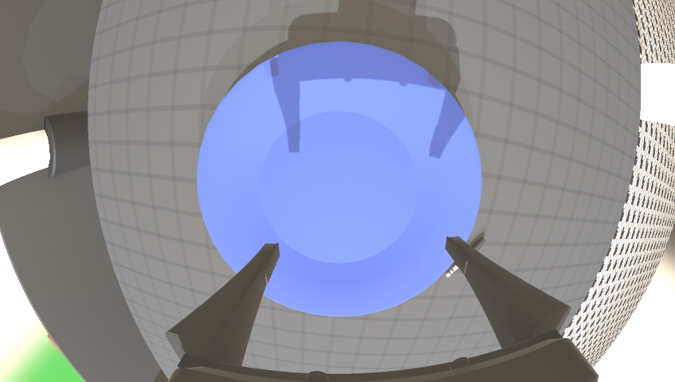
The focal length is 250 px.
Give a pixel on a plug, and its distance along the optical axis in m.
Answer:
[477,246], 0.195 m

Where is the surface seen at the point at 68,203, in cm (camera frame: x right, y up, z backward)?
(-39.3, -1.8, -21.5)

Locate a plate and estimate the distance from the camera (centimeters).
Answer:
[340,177], 18.3 centimeters

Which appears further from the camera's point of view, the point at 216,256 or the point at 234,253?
the point at 216,256

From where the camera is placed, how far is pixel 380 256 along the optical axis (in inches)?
7.89

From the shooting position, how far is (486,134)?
6.82 inches

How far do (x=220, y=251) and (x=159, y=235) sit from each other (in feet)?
0.298

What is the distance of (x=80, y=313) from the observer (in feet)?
0.707

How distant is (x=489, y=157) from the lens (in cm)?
17.9

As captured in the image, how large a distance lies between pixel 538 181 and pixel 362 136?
0.565ft

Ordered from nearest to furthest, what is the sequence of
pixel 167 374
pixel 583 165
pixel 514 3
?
pixel 514 3
pixel 583 165
pixel 167 374

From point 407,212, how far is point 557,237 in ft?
0.625

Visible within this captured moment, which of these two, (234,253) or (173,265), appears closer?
(234,253)

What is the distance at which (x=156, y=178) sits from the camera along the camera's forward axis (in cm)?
19.2

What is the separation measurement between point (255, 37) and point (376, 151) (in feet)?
0.414

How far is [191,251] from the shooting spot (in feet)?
0.698

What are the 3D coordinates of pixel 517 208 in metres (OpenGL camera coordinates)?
(0.166, -0.016, -0.190)

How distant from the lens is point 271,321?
234mm

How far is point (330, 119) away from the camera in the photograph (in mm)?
171
